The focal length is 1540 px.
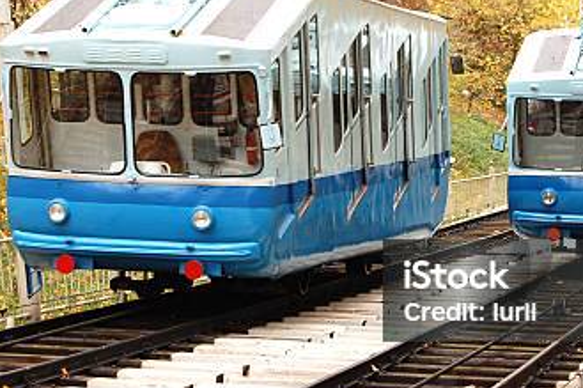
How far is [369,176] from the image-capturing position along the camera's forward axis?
18018 millimetres

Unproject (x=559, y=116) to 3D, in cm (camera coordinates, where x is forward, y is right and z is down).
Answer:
(2174, 379, -110)

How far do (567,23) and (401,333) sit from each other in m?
36.4

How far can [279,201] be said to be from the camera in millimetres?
14666

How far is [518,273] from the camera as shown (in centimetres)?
2167

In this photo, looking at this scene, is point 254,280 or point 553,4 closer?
point 254,280

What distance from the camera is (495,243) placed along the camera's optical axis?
1048 inches

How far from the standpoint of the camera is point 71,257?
1500cm

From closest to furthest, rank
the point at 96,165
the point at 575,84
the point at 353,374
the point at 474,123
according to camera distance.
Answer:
1. the point at 353,374
2. the point at 96,165
3. the point at 575,84
4. the point at 474,123

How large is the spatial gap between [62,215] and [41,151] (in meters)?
0.74

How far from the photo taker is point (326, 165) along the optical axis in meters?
16.2

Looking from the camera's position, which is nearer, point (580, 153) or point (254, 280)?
point (254, 280)

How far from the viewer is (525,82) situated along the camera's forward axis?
2166cm

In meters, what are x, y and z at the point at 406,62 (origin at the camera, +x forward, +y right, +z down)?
(20.08, 1.51, -1.72)

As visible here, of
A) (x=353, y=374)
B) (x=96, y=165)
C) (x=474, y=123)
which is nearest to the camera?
(x=353, y=374)

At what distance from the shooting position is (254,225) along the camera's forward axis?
14.5m

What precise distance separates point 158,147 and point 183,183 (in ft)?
1.61

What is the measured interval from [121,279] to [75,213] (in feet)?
5.85

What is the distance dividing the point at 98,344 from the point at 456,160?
3479cm

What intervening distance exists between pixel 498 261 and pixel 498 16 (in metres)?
36.0

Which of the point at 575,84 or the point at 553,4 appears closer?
the point at 575,84

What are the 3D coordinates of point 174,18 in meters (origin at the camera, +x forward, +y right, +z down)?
(14.99, -1.14, -1.71)

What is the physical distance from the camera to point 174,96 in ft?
48.5
